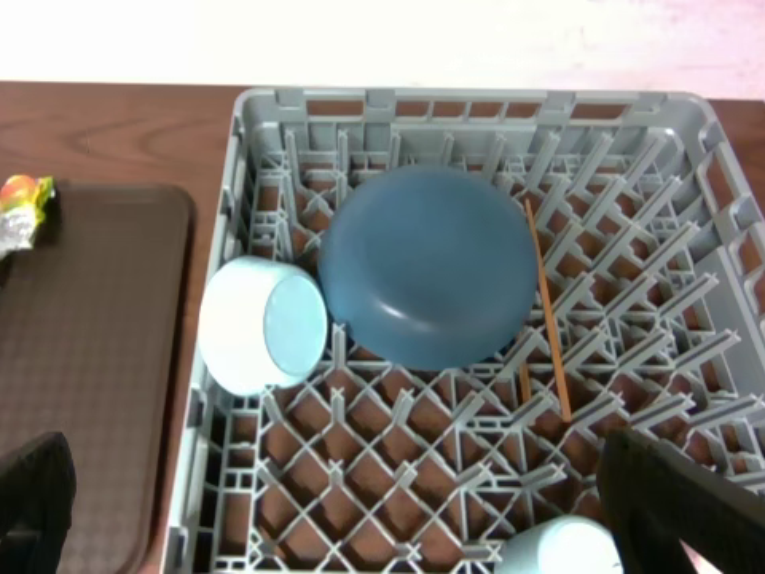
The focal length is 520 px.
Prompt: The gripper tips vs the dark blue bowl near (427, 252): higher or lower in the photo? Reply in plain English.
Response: In the photo, the gripper tips appear lower than the dark blue bowl near (427, 252).

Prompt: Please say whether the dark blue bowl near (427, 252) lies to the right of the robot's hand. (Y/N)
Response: Y

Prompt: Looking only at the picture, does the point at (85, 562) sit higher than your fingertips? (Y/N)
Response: N.

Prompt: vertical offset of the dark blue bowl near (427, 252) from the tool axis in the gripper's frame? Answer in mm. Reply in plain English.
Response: The TCP, moving up or down in the end effector's frame to center on the dark blue bowl near (427, 252), needs to go 85 millimetres down.

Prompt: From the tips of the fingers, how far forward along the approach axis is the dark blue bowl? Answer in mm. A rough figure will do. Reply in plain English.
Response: The forward distance from the fingertips along the tool axis to the dark blue bowl is 334 millimetres.

